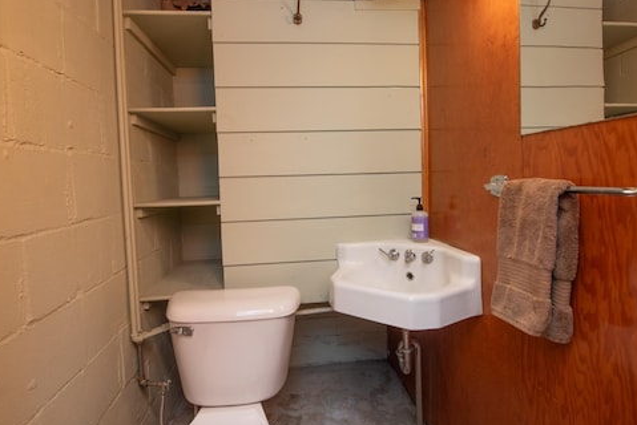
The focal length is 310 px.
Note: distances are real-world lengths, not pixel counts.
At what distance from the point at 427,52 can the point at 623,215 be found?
1.07m

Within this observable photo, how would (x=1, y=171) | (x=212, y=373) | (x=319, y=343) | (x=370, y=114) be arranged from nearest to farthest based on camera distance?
(x=1, y=171) → (x=212, y=373) → (x=370, y=114) → (x=319, y=343)

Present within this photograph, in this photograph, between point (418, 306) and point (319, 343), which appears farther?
point (319, 343)

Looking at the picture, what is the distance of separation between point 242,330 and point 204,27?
1303 millimetres

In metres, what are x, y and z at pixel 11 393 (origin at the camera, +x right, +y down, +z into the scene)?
(-0.66, 0.38, 0.71)

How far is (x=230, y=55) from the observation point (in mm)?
1336

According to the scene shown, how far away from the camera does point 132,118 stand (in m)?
1.30

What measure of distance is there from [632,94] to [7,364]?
4.66ft

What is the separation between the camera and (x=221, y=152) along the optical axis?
1.38 m

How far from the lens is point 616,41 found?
0.65 meters

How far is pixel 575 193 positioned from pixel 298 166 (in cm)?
100

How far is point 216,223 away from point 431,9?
63.2 inches

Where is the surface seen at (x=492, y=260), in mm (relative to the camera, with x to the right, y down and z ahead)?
(576, 156, 1045)

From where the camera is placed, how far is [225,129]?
1370mm

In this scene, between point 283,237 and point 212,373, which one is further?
point 283,237

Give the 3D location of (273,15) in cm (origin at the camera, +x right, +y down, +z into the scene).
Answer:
(-20, -88, 134)

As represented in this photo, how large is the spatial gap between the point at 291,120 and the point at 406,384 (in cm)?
148

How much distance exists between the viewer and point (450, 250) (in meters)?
1.25

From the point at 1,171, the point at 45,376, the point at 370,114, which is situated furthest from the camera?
the point at 370,114

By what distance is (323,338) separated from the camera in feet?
6.21

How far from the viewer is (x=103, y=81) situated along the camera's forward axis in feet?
3.70

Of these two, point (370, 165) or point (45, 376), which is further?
point (370, 165)

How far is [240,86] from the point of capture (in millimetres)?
1353
